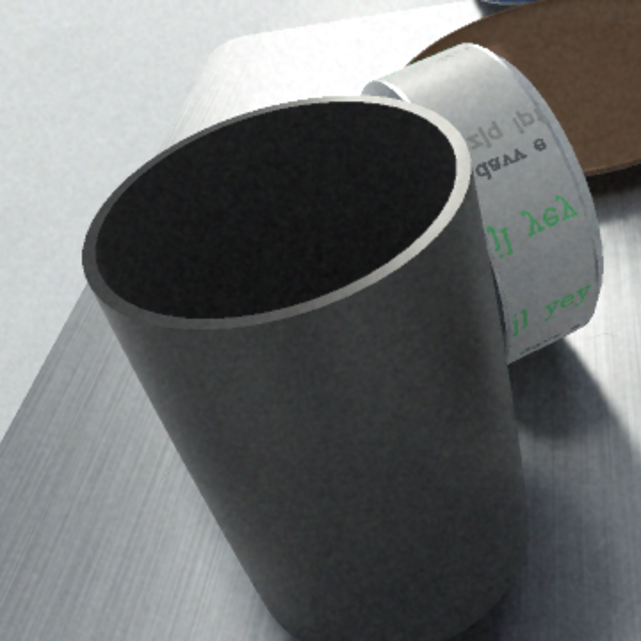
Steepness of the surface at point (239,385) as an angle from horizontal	90 deg
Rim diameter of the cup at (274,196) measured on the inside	0.070 m
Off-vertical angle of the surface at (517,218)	27 deg
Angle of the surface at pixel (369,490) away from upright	1 deg
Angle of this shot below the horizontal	38 deg
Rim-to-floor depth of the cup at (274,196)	0.096 m
